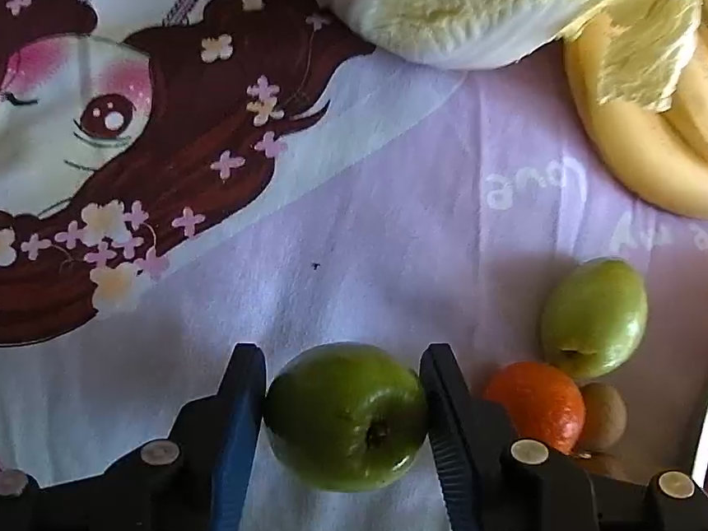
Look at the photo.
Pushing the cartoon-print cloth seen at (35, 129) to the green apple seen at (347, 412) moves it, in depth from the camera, closer
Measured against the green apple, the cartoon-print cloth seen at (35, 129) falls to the left in the image.
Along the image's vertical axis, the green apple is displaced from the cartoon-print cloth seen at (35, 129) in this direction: down.
